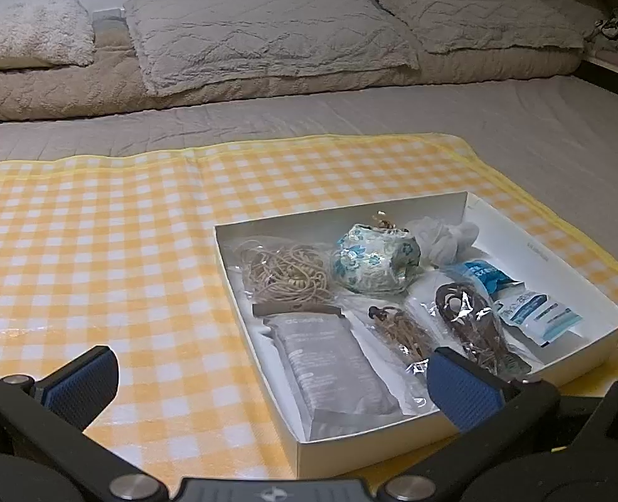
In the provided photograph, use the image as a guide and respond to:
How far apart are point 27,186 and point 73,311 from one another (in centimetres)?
32.0

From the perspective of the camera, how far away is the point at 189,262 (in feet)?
1.62

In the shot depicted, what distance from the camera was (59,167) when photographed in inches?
26.22

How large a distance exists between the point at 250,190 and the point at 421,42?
0.83m

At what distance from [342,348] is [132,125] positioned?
713mm

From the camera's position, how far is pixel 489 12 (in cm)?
125.8

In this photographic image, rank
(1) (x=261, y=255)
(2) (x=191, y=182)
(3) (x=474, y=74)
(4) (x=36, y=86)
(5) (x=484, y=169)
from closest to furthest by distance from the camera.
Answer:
(1) (x=261, y=255), (2) (x=191, y=182), (5) (x=484, y=169), (4) (x=36, y=86), (3) (x=474, y=74)

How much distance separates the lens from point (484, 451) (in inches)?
2.76

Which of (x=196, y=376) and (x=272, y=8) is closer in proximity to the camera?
(x=196, y=376)

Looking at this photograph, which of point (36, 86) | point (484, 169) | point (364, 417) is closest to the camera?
point (364, 417)

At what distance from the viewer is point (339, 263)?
0.46 meters

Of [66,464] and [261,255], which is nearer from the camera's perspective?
[66,464]

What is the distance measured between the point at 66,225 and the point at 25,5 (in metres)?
0.74

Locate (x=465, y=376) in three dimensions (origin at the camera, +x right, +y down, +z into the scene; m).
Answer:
(0.042, 0.033, 0.116)

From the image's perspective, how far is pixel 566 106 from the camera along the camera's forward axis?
109.0 centimetres

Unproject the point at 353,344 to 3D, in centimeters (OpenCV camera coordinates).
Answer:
(3.6, 7.4, 36.6)

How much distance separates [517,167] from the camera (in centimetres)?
76.5

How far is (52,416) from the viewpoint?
74mm

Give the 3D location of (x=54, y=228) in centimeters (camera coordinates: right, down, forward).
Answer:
(-31.8, -2.8, 52.7)

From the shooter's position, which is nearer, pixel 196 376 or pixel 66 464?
pixel 66 464

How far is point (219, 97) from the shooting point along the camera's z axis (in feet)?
3.27

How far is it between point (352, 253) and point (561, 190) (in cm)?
45.7

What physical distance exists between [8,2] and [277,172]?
0.89m
